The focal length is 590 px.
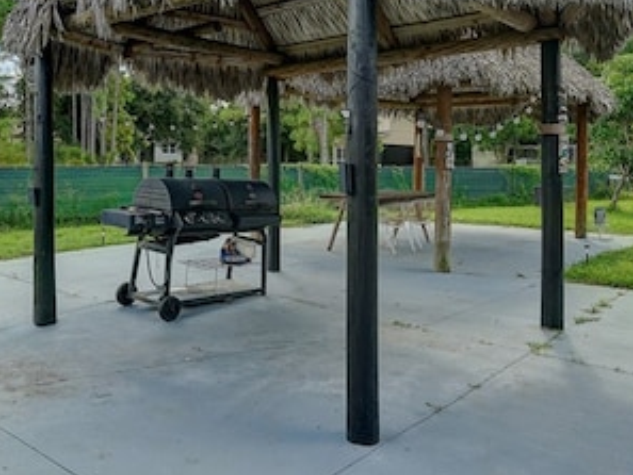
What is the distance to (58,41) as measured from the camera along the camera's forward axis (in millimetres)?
4425

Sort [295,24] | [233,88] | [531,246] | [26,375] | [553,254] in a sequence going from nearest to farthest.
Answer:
[26,375]
[553,254]
[295,24]
[233,88]
[531,246]

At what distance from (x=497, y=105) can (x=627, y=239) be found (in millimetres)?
2928

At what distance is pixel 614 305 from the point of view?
517 centimetres

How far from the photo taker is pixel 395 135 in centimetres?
2851

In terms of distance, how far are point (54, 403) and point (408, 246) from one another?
19.9 ft

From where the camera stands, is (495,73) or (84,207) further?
(84,207)

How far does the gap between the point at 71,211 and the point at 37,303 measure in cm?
679

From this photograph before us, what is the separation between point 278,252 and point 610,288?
327 centimetres

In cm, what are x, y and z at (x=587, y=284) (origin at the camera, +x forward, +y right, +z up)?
(599, 261, -41)

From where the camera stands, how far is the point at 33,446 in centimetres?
260

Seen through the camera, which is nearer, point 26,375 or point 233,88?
point 26,375

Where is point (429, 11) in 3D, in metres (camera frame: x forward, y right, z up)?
(4.79, 0.95, 1.91)

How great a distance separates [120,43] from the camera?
4850 millimetres

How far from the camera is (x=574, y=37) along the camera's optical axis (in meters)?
4.47

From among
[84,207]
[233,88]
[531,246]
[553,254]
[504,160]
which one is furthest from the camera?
[504,160]

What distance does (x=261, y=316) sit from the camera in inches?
185

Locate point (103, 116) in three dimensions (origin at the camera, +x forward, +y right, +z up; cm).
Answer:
(1958, -739, 423)

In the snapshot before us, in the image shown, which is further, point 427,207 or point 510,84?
point 427,207

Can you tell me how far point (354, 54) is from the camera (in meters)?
2.58

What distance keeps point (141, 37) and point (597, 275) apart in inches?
195

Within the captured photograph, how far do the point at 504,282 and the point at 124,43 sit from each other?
4271mm

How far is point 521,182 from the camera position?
16771 millimetres
